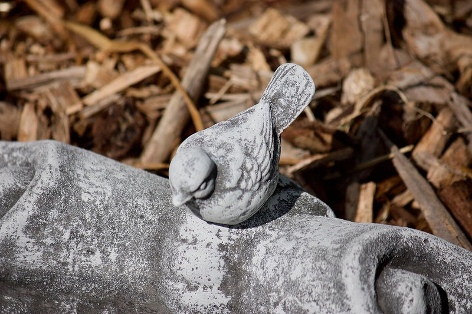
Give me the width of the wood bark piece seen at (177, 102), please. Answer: ~0.014 m
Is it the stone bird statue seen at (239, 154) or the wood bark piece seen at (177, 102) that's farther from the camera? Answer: the wood bark piece
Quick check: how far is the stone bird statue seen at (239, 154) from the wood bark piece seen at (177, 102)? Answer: ~0.196 m
